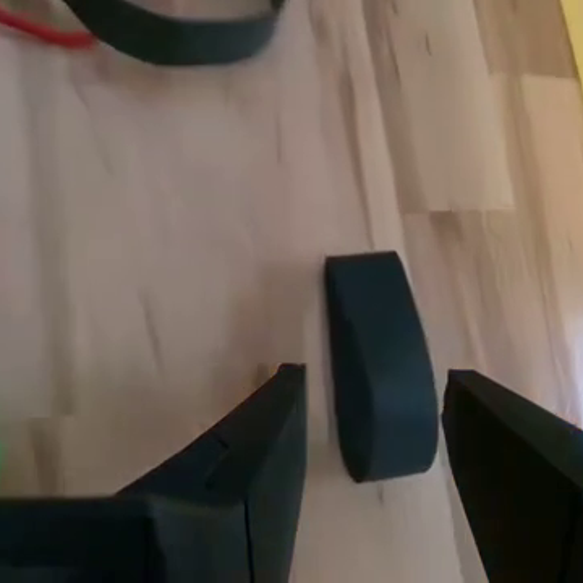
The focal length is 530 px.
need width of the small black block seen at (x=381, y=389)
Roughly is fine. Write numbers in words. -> Twenty-five millimetres
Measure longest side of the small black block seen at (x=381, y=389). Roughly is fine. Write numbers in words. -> Fifty-five millimetres
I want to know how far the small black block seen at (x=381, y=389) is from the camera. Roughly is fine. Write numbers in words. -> One hundred seventeen millimetres
